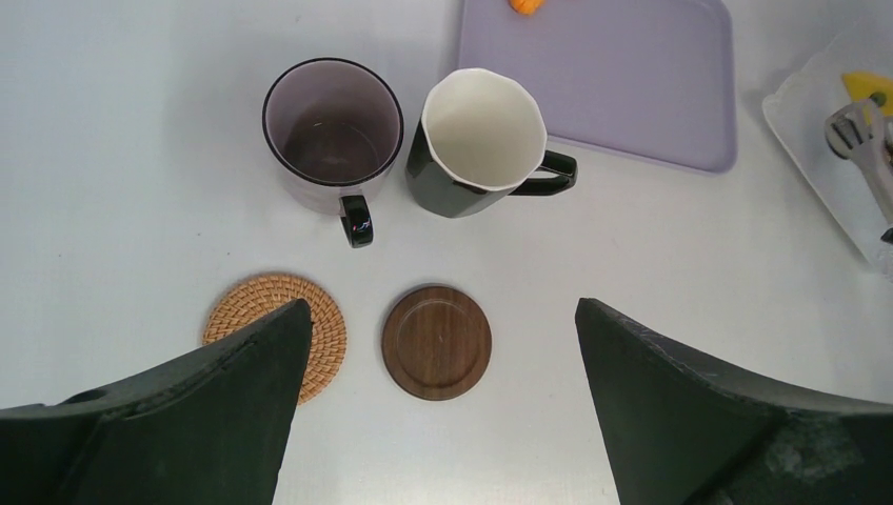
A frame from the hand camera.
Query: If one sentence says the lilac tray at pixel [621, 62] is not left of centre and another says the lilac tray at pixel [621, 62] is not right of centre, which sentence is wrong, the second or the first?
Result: The second.
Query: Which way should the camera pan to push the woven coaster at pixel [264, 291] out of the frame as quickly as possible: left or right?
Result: Right.
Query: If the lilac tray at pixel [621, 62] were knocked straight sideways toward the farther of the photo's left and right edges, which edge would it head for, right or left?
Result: Left.
